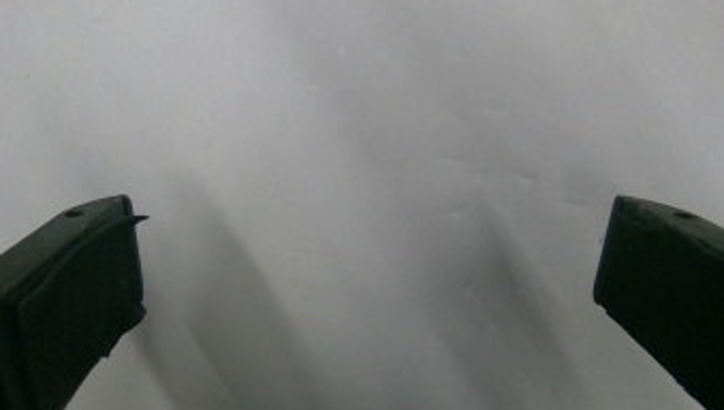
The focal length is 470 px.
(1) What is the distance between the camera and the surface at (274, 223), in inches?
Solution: ~4.5 inches
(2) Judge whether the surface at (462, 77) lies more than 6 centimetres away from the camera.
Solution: yes
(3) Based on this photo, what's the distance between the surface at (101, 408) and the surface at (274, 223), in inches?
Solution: ~2.4 inches
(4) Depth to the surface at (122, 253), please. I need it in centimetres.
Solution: ~8.0 centimetres
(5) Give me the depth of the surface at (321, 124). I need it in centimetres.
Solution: ~11.6 centimetres
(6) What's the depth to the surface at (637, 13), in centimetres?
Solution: ~12.6 centimetres
